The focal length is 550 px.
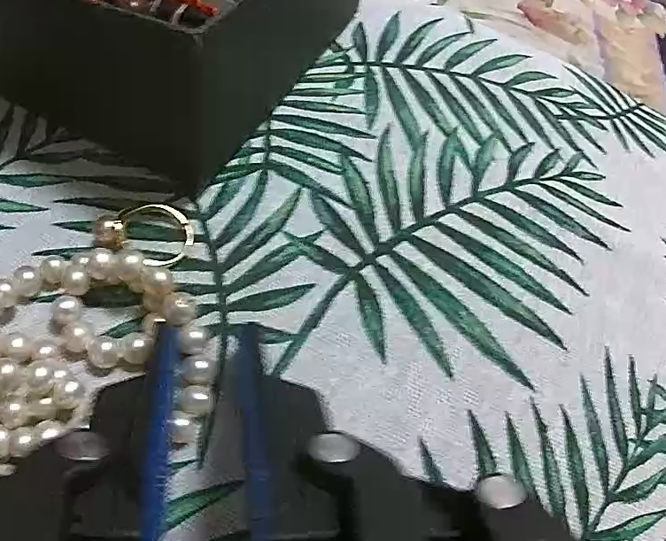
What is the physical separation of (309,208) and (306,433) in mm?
83

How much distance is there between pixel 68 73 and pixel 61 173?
32mm

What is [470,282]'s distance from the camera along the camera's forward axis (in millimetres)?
156

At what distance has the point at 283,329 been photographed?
0.452 feet

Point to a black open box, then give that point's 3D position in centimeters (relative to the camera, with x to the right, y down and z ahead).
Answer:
[210,72], at (-2.8, -4.7, 12.1)

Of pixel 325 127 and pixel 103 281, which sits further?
pixel 325 127

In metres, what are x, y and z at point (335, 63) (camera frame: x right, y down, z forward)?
(0.003, -0.080, 0.203)

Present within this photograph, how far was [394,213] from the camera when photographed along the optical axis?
0.543ft

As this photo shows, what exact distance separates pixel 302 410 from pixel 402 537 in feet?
0.113

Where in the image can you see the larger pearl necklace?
(50,364)

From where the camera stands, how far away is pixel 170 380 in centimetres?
10.2

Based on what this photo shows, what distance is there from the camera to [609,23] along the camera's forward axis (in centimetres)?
93.8

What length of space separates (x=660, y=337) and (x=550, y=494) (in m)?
0.070

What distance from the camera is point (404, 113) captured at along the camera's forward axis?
191 millimetres

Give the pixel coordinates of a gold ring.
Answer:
(152, 227)

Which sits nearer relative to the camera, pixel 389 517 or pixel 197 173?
pixel 389 517

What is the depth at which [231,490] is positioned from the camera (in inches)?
4.47

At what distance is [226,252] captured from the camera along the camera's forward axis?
147 millimetres

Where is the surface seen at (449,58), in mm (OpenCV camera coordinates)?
(53, -87, 217)

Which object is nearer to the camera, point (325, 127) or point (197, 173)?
point (197, 173)
